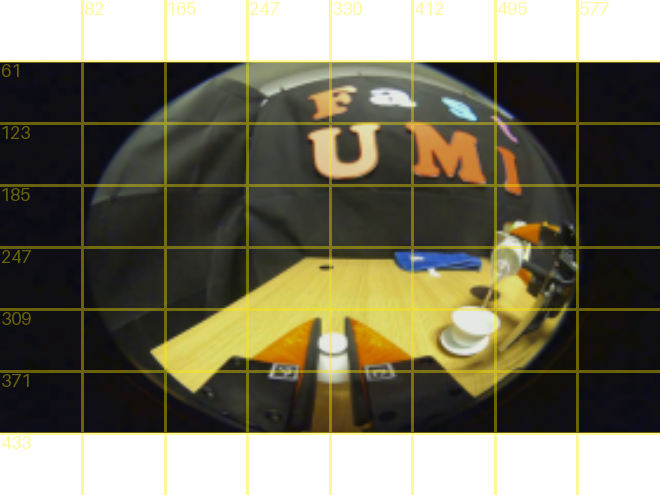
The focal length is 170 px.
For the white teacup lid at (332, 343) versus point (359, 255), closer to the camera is the white teacup lid at (332, 343).
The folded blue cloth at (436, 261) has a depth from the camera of 551 mm.
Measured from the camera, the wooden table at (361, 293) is 413 mm away.
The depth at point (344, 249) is 756 mm.
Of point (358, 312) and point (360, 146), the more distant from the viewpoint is point (360, 146).
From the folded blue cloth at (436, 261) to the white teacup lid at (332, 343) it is 612 mm.
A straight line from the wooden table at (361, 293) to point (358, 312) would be 93 mm long.
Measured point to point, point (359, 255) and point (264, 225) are 464 mm apart.
